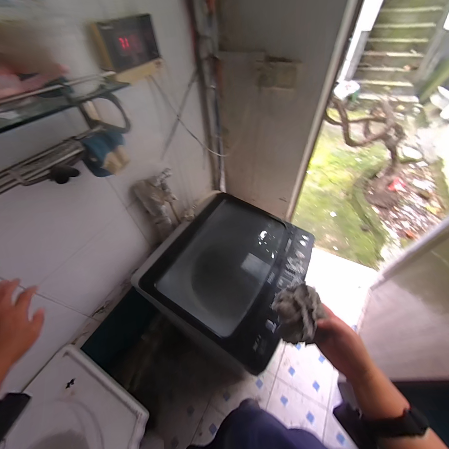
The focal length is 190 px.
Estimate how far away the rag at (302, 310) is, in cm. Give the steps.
Edges: (296, 283), (296, 344)
Actual span ≈ 13.4 cm
Span in pixels = 344 − 283 = 61 px
Distance from the camera = focal length × actual span / span in pixels = 190 × 13.4 / 61 = 41.7 cm
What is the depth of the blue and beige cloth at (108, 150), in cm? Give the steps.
Edges: (105, 129), (105, 177)
Actual span ≈ 10.8 cm
Span in pixels = 177 − 129 = 48 px
Distance from the camera = focal length × actual span / span in pixels = 190 × 10.8 / 48 = 42.8 cm
